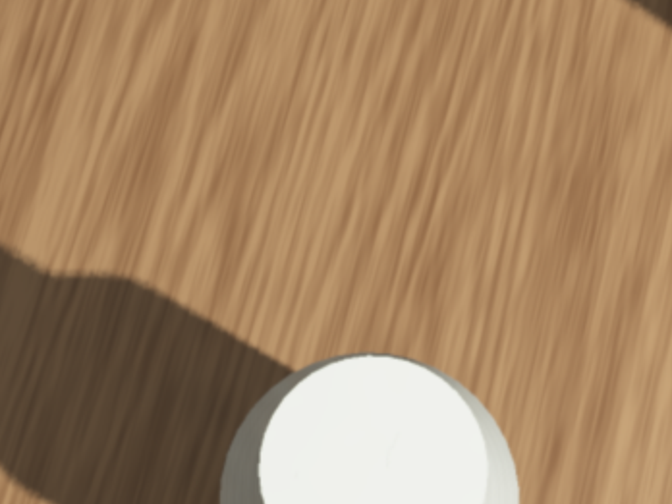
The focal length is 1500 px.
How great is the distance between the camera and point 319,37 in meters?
0.32

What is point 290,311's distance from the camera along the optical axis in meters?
0.31

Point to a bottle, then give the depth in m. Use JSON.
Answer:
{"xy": [367, 503], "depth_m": 0.196}

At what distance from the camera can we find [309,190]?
0.31 meters

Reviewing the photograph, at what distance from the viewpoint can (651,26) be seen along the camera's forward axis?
0.32 m

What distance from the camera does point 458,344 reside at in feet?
1.00
